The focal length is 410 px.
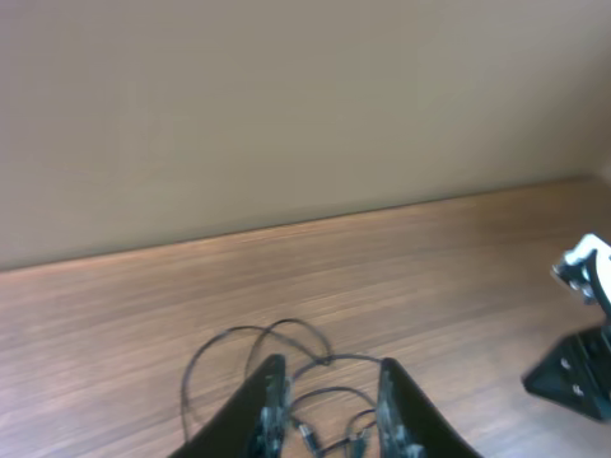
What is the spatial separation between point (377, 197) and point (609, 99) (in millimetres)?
478

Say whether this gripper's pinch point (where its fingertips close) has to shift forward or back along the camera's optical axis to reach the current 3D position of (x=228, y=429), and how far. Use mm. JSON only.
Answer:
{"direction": "back", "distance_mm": 34}

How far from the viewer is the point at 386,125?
1.907 ft

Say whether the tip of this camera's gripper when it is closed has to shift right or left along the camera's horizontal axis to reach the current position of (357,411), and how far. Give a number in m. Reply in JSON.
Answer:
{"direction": "right", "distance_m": 0.057}

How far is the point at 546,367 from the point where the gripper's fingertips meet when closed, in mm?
327

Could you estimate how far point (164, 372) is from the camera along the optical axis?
1.619 feet

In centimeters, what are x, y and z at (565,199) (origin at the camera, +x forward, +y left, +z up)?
(84.6, -56.2, 6.5)

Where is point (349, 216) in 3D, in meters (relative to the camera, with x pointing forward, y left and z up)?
(0.702, -0.076, 0.021)

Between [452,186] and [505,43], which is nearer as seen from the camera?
[505,43]

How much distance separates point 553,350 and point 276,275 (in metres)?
0.37

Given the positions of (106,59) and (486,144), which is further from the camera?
(486,144)

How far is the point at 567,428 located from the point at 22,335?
2.264 feet

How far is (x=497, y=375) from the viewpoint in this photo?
55.5cm

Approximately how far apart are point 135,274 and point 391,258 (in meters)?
0.38

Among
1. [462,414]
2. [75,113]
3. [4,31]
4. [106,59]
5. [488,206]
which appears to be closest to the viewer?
[4,31]

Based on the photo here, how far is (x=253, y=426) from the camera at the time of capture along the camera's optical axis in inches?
2.46

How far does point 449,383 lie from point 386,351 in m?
0.09

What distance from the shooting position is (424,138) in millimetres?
632

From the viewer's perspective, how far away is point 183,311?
546 millimetres

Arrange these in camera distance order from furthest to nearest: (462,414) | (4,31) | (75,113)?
(462,414) > (75,113) > (4,31)

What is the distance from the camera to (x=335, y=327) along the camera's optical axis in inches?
22.22

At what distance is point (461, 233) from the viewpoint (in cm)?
72.3

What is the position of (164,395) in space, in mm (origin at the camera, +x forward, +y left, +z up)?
(477, 158, -188)

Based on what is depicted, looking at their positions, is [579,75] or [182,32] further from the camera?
[579,75]

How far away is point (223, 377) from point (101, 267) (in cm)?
22.4

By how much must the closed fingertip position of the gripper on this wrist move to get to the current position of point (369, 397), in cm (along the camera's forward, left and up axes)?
(41.5, -7.5, -17.7)

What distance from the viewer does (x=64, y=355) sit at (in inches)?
19.21
